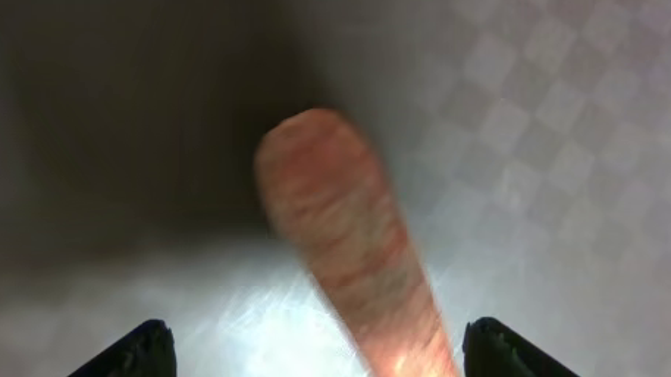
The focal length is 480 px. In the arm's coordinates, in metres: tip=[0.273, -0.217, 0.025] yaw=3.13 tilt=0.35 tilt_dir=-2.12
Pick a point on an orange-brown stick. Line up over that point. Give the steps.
Orange-brown stick: at (331, 206)
Going straight down, the gripper lands at: (291, 286)
Gap right in the picture ≈ 0.005 m
Gap up in the picture ≈ 0.027 m
Picture right, in the arm's axes = (cos(yaw), sin(yaw)) = (cos(3.13), sin(3.13)) = (-1.000, 0.012)
Picture up, in the arm's axes = (-sin(yaw), cos(yaw)) = (-0.012, -1.000)
Move = gap right · picture right + gap up · picture up = 0.005 · (-1.000, 0.012) + 0.027 · (-0.012, -1.000) = (-0.005, -0.027) m
Goal = tip + move = (0.273, -0.217) + (-0.005, -0.027) = (0.268, -0.244) m
Length of the move = √((-0.005)² + (-0.027)²) = 0.027 m
Lined up to begin with (within 0.02 m)? 0.027 ≥ 0.02, so no
